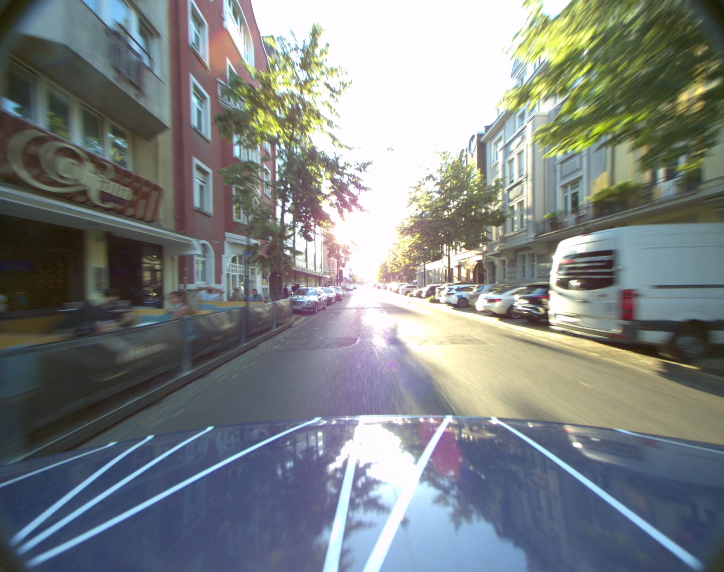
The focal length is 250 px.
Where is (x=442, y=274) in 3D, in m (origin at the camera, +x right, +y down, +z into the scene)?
(12.41, -2.27, 39.78)

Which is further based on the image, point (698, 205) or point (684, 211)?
point (684, 211)

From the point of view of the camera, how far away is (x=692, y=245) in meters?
4.71

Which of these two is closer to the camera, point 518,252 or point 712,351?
point 712,351

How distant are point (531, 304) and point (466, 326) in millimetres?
2378

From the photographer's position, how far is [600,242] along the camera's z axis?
16.9 feet

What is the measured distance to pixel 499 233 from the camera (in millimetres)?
23421

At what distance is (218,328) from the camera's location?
477 cm

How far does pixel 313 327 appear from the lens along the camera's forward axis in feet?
34.0

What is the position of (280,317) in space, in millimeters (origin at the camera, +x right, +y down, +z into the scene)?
(-2740, 939, 8391)

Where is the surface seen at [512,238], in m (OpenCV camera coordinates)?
(11.46, -3.84, 19.56)

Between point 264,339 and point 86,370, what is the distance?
475cm

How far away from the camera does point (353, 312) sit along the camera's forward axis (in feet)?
49.7

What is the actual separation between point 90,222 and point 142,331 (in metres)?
3.58

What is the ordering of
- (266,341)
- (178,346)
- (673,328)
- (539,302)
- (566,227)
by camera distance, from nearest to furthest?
(178,346)
(673,328)
(266,341)
(539,302)
(566,227)

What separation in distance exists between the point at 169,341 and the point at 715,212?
15.5 metres

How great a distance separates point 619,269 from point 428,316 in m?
9.13

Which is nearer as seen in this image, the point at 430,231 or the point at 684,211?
the point at 684,211

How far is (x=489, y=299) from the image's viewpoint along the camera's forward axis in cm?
1116

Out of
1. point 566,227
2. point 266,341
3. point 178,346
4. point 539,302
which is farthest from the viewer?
point 566,227

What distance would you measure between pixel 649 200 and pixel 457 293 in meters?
9.21

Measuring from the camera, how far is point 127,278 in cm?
942

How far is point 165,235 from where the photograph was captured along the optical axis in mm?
8114
